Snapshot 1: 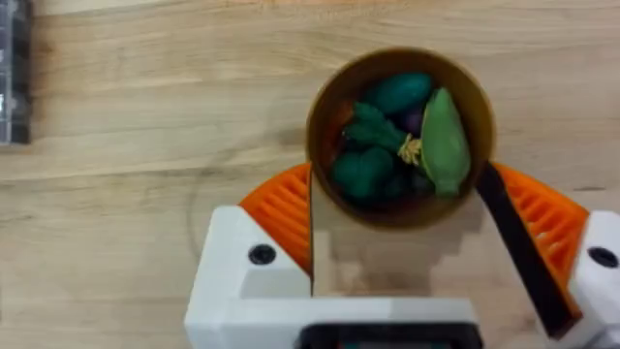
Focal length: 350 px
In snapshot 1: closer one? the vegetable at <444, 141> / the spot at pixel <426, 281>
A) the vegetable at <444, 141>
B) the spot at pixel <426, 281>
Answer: A
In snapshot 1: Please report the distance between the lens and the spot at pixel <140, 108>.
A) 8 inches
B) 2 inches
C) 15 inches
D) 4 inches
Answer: C
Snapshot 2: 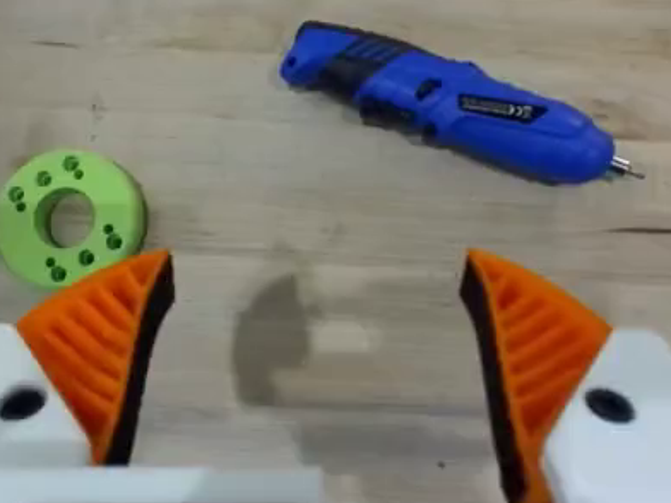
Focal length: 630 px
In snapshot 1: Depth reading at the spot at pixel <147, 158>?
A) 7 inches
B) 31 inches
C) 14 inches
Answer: C
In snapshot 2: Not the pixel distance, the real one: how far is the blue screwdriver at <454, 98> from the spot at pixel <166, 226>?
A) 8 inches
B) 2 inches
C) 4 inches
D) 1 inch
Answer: A
